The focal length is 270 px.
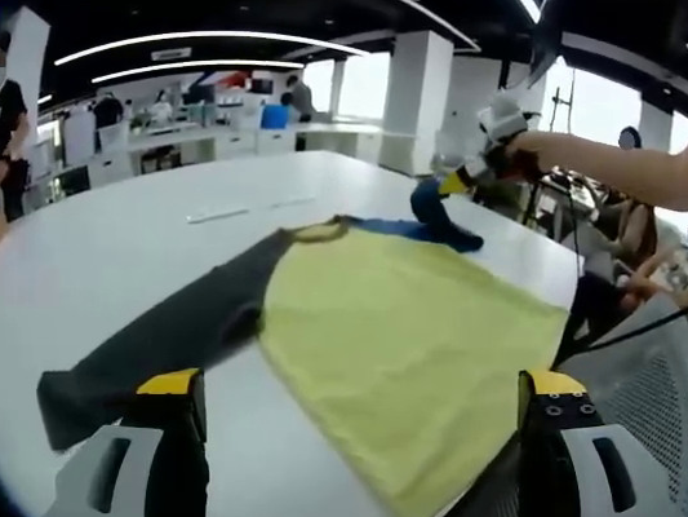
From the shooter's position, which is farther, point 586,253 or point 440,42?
point 440,42

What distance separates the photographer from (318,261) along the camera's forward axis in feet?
1.29

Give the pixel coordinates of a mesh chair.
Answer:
[666,393]

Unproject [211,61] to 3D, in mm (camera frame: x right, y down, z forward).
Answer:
(-2995, -4289, 4327)

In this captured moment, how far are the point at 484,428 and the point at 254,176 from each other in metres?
0.85

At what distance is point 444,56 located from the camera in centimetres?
335.0

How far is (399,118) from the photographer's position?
3961 mm

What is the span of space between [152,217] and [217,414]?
1.683 ft

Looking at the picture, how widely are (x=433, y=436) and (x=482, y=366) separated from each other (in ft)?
0.33

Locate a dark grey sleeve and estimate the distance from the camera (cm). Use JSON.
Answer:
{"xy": [156, 343], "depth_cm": 23.2}

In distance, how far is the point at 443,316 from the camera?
310mm

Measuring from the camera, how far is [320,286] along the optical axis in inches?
13.56

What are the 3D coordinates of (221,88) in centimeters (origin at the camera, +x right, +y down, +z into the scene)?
(-276.8, -372.8, 477.1)

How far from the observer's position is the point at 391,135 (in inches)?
128.00

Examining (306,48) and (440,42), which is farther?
(306,48)

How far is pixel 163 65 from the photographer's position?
3714mm

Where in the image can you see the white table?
[102,251]

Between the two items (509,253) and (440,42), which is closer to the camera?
(509,253)

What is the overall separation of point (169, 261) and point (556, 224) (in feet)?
6.92

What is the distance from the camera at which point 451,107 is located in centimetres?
406.4
